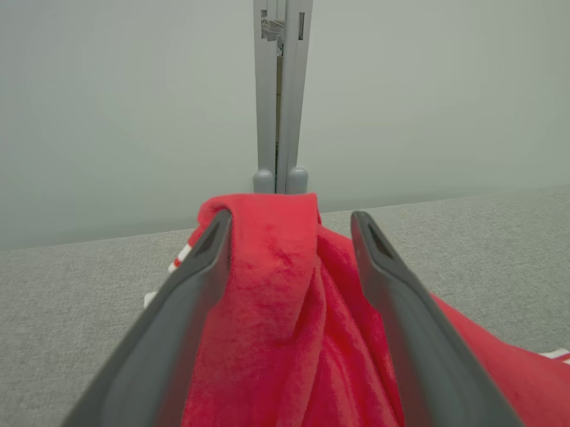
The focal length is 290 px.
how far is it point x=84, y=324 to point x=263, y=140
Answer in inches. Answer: That's roughly 15.4 in.
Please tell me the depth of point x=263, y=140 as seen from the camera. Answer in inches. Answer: 20.2 in from the camera.
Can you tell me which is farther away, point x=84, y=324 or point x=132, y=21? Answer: The more distant is point x=132, y=21.
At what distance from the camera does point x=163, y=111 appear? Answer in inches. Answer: 17.8 in or so.
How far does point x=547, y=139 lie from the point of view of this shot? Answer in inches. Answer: 23.5 in from the camera.
